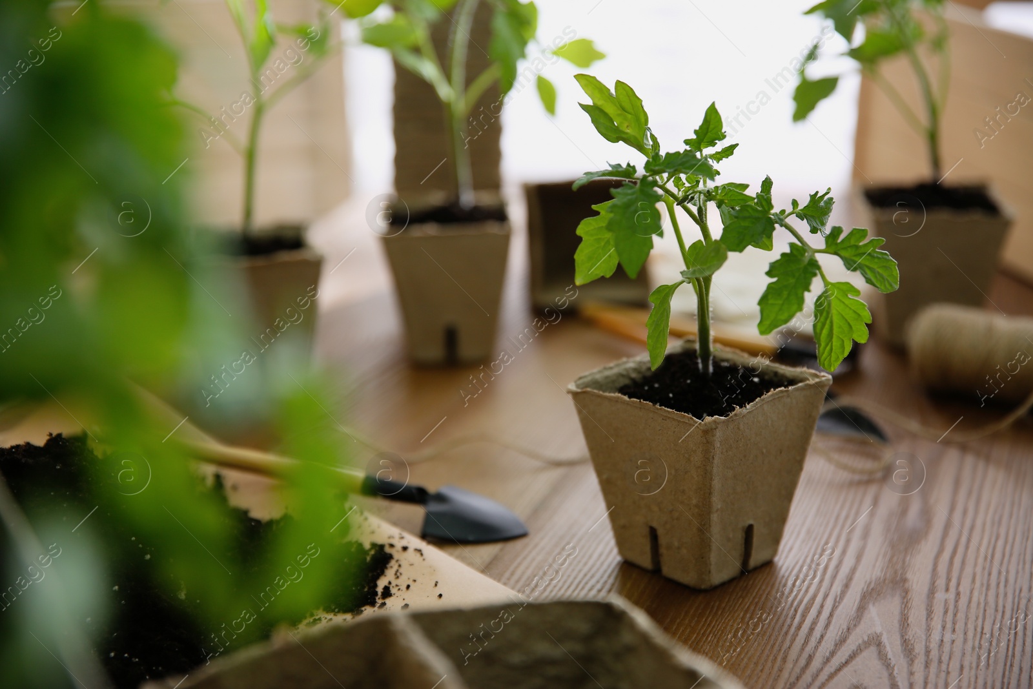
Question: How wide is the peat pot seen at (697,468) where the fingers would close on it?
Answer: 3.0 inches

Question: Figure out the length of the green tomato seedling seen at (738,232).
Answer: 4.6 inches

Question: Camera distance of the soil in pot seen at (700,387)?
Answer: 20.1 inches

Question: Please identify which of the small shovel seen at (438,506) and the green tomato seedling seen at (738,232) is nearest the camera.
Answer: the green tomato seedling

